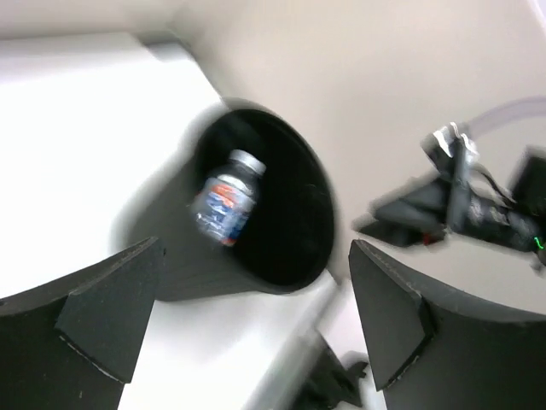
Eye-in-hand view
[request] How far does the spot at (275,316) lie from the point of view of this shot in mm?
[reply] 679
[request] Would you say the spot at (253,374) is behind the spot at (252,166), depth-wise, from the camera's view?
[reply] Yep
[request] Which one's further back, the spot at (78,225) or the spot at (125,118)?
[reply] spot at (125,118)
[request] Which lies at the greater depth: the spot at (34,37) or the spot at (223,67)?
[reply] spot at (223,67)
